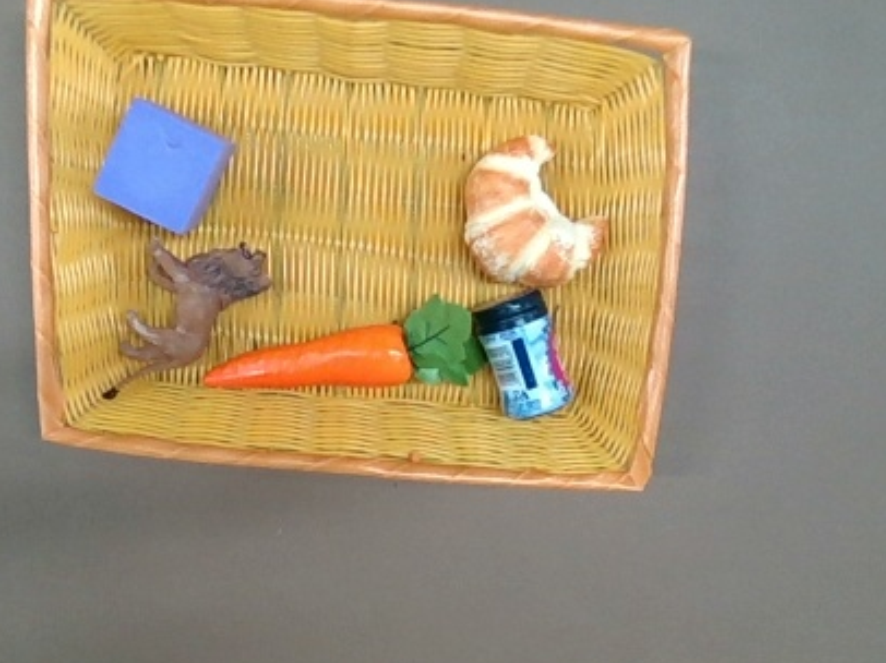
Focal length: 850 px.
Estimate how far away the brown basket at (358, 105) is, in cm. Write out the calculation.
Actual size ~ 39.1 cm
Opposite edges: (32, 207), (678, 261)
Size in pixels = sqrt((678 - 32)**2 + (261 - 207)**2) = 648 px
Depth = focal length * actual size / size in pixels = 850 * 39.1 / 648 = 51.3 cm
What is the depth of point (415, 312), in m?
0.551
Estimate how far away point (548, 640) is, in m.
0.626
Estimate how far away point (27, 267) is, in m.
0.574
